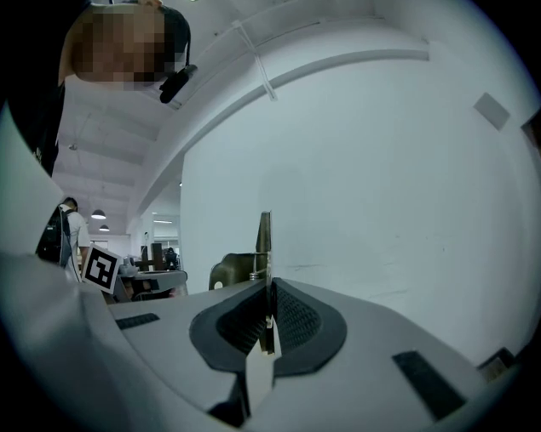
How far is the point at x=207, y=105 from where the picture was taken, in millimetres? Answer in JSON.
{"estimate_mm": 1019}

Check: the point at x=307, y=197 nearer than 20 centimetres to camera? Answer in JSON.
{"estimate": false}

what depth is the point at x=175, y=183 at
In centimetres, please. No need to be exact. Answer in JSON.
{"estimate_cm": 317}

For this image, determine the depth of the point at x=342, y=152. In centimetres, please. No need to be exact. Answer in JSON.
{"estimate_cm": 45}

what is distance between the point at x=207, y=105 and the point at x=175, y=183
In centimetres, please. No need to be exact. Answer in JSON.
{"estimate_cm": 301}

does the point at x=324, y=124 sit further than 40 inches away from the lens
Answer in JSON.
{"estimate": false}

